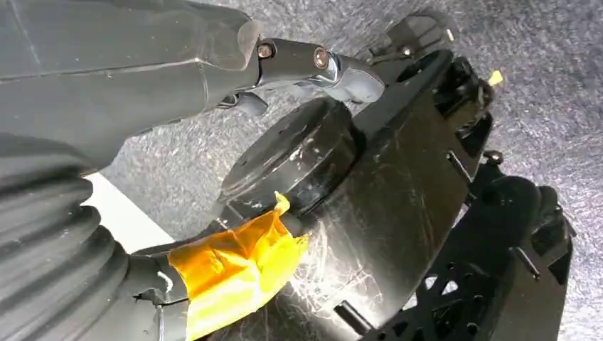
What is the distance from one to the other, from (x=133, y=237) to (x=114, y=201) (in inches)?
6.26

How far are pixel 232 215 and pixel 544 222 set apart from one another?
0.31m

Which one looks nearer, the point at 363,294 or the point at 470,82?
the point at 363,294

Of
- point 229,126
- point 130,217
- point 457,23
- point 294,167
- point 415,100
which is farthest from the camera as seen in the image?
point 130,217

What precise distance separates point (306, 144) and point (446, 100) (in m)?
0.15

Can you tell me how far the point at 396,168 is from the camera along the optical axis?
20.6 centimetres

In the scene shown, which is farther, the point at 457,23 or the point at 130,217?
the point at 130,217

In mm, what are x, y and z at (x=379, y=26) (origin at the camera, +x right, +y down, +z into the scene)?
(147, -294, 612)

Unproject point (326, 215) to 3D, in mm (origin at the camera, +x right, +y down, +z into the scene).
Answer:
(12, 26, 182)

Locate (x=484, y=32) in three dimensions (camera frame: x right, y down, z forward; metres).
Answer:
(0.331, -0.261, 0.561)

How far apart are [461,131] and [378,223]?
5.12 inches

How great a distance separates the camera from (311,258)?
182 mm

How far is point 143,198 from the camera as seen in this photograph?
3.863 ft

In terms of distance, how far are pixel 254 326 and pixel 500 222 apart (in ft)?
0.91

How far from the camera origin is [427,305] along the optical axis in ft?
0.95

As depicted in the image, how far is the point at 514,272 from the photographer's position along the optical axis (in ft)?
0.87

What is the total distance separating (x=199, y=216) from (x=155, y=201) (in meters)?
0.19

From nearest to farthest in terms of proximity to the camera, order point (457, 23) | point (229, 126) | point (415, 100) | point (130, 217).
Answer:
point (415, 100) < point (457, 23) < point (229, 126) < point (130, 217)

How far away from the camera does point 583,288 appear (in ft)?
2.73

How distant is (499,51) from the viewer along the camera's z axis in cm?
57.1

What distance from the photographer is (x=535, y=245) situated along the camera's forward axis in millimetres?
298

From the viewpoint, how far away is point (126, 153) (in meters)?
1.05

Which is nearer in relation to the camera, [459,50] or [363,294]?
[363,294]
